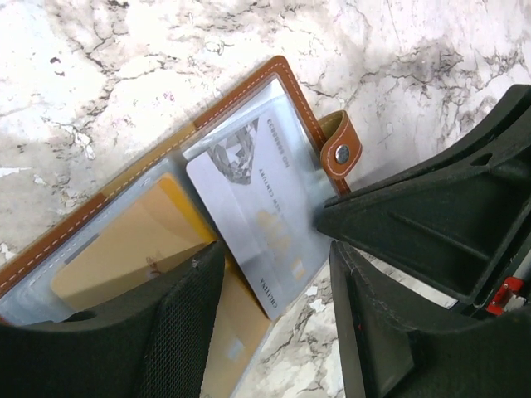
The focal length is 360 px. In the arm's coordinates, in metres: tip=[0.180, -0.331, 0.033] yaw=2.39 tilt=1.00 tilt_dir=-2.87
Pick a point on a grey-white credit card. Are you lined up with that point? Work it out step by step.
Grey-white credit card: pixel (257, 215)
Going straight down, the gripper lands at: (252, 242)
Offset right in the picture ≈ 0.003 m
Offset up in the picture ≈ 0.012 m
Picture right, in the arm's axes = (cos(yaw), sin(yaw)) = (cos(2.39), sin(2.39)) = (-0.731, 0.683)
Picture up, in the arm's axes = (-sin(yaw), cos(yaw)) = (-0.683, -0.731)
Move = offset right * picture right + offset up * picture up = 0.003 * (-0.731, 0.683) + 0.012 * (-0.683, -0.731) = (-0.010, -0.007) m
New position = tip + move = (0.180, -0.331) + (-0.010, -0.007) = (0.170, -0.338) m
Length of the move = sqrt((-0.010)^2 + (-0.007)^2) = 0.012 m
Lined up (within 0.02 m)? 0.012 < 0.02, so yes
